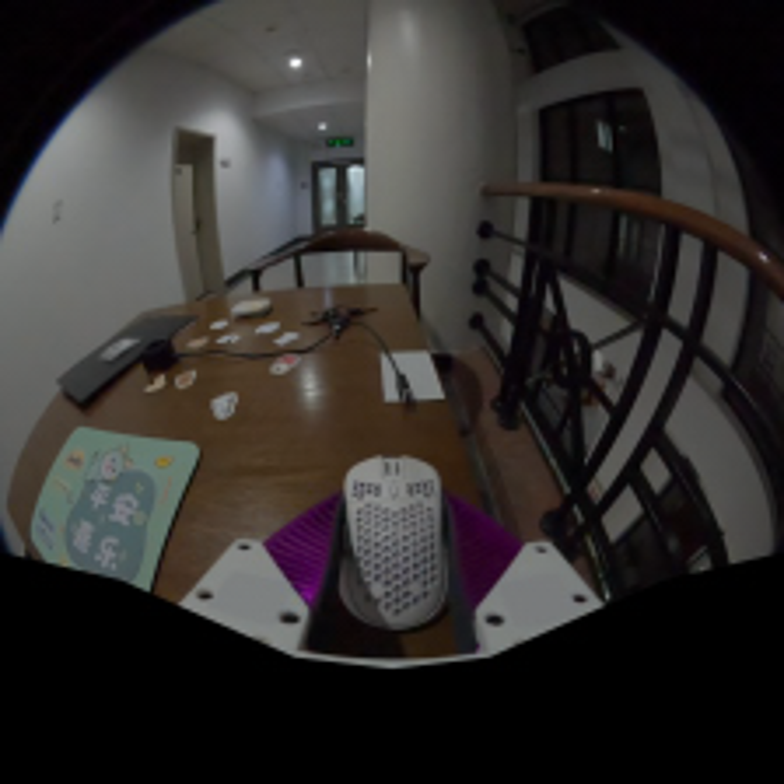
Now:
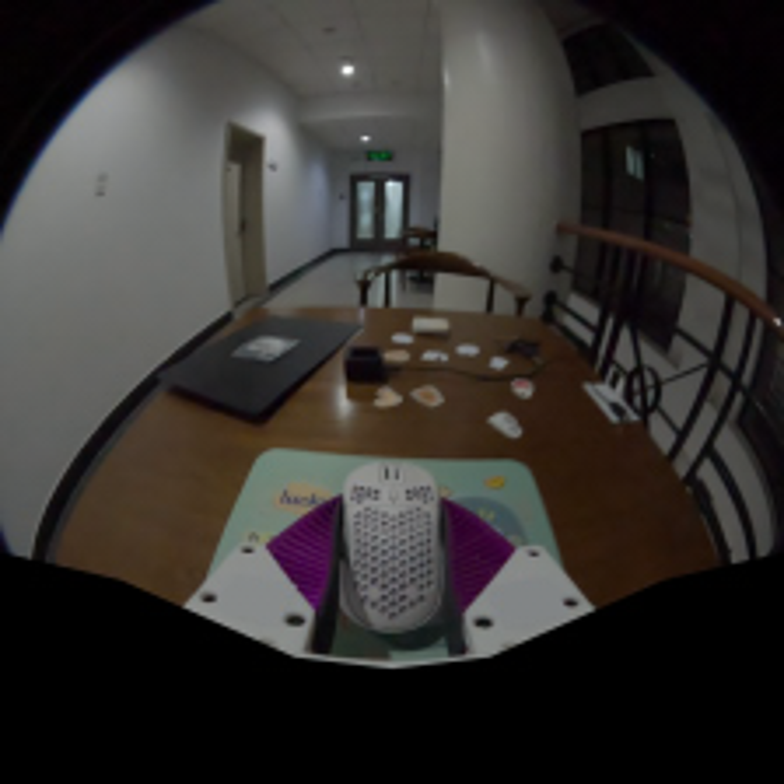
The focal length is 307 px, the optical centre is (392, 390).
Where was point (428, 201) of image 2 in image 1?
hidden
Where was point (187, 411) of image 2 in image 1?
[63, 405]
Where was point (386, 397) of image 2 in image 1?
[157, 383]
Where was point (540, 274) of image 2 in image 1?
[467, 242]
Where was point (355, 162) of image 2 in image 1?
[316, 150]
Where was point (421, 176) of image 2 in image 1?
hidden
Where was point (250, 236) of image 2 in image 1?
[205, 233]
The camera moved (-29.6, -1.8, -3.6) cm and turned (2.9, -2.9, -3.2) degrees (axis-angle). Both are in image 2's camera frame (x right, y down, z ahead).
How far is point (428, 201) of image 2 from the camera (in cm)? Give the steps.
Same point in image 1: hidden, so can't triangulate
Depth: about 575.4 cm
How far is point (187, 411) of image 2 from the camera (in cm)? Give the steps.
Same point in image 1: (63, 405)
Lens distortion: too large to triangulate
Depth: about 33.1 cm
